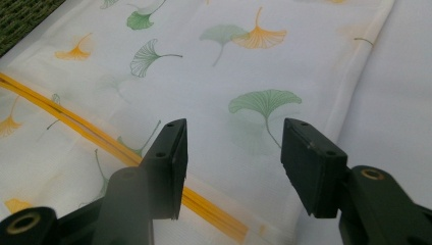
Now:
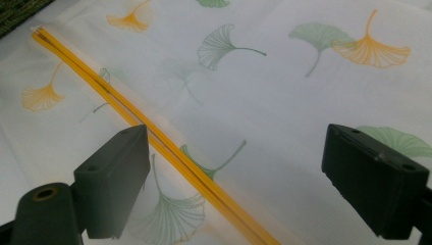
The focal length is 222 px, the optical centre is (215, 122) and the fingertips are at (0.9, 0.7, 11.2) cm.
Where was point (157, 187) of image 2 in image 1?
[101, 174]
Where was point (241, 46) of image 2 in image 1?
[164, 54]
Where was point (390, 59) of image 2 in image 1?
[273, 41]
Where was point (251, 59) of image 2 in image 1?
[171, 62]
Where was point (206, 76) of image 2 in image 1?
[137, 82]
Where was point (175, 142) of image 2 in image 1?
[113, 136]
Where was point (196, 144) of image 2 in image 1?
[128, 134]
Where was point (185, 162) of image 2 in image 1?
[122, 150]
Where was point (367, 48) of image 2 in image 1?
[256, 36]
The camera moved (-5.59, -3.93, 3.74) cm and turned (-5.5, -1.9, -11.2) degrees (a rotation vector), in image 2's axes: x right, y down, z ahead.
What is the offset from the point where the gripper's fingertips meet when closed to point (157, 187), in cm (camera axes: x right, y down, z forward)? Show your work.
Same point in image 1: (101, 174)
Lens distortion: small
Corrected for the turn = (101, 174) rotated by (5.5, 1.9, 11.2) degrees = (106, 130)
Disparity in y = 130 - 187 = -57 px
Pixels from centre = 130 - 122 = 8 px
Depth = (focal length × move down - pixels from centre × move ahead) / disparity = (222 × (-3.93) - 8 × 3.74) / (-57) = (-872.46 - 29.92) / (-57) = -902.38 / (-57) = 15.8 cm
Right of the camera = (x - centre x) × depth / focal length = (157 - 215) × 15.8 / 222 = -4.1 cm
Down from the camera = (y - centre y) × depth / focal length = (187 - 122) × 15.8 / 222 = 4.6 cm
Offset = (right, down, depth) - fingertips = (-4.1, 4.6, 15.8) - (0.9, 0.7, 11.2) = (-5.0, 3.9, 4.6) cm
Is that point where the fingertips would close? no
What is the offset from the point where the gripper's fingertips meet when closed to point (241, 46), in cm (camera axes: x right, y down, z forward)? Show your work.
Same point in image 1: (164, 54)
Lens distortion: small
Corrected for the turn = (164, 54) rotated by (5.5, 1.9, 11.2) degrees = (187, 22)
Disparity in x = 187 - 241 = -54 px
Pixels from centre = 187 - 215 = -28 px
Depth = (focal length × move right - pixels from centre × move ahead) / disparity = (222 × (-5.59) - (-28) × 3.74) / (-54) = (-1240.98 - (-104.72)) / (-54) = -1136.26 / (-54) = 21.0 cm
Right of the camera = (x - centre x) × depth / focal length = (241 - 215) × 21.0 / 222 = 2.5 cm
Down from the camera = (y - centre y) × depth / focal length = (46 - 122) × 21.0 / 222 = -7.2 cm
Offset = (right, down, depth) - fingertips = (2.5, -7.2, 21.0) - (0.9, 0.7, 11.2) = (1.6, -7.9, 9.8) cm
Is that point where the fingertips would close? no
